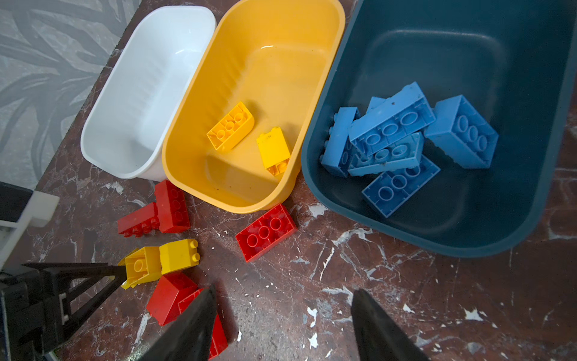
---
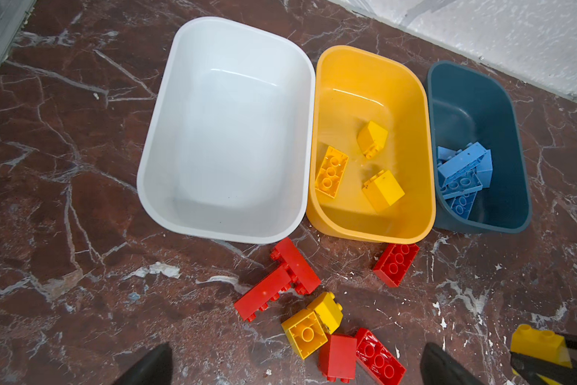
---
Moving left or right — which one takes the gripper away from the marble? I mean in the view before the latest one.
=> Left.
